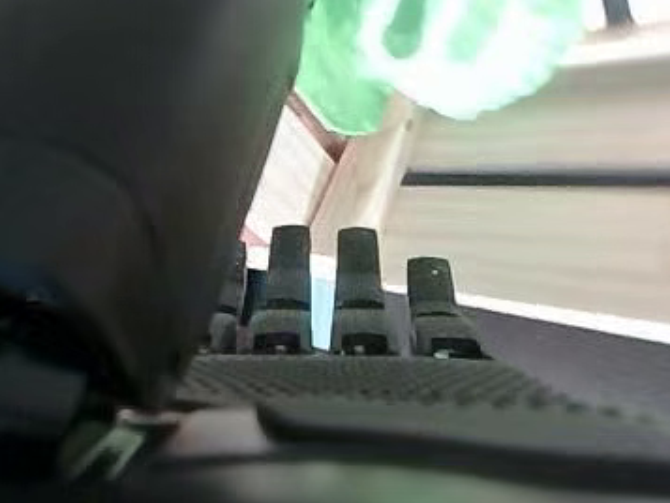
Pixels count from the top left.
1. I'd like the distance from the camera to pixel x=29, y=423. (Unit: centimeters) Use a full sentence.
In camera coordinates, pixel x=29, y=423 has a depth of 4.9 cm.
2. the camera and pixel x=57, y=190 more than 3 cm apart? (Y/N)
Y
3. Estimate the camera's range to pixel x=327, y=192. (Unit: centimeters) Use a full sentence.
Relative to the camera, pixel x=327, y=192 sits at a depth of 30.4 cm.
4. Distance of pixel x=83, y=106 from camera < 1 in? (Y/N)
N
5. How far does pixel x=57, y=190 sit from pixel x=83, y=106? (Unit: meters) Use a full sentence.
A straight line from pixel x=83, y=106 to pixel x=57, y=190 would be 0.009 m long.
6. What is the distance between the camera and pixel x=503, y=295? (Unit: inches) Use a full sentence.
The camera sees pixel x=503, y=295 at a depth of 10.2 in.
